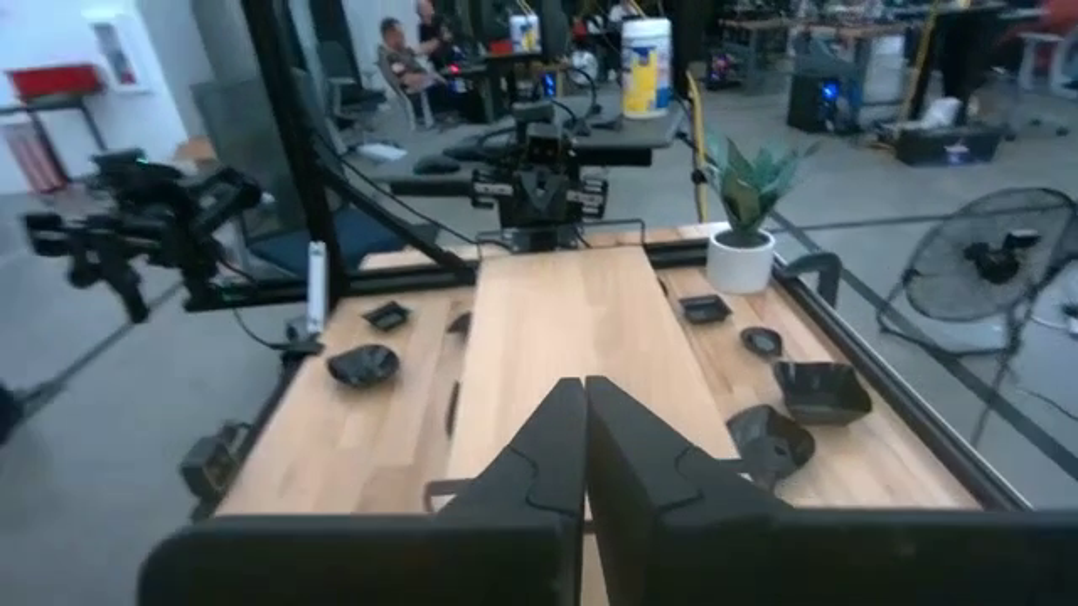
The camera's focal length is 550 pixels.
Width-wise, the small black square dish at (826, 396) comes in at 8 centimeters.
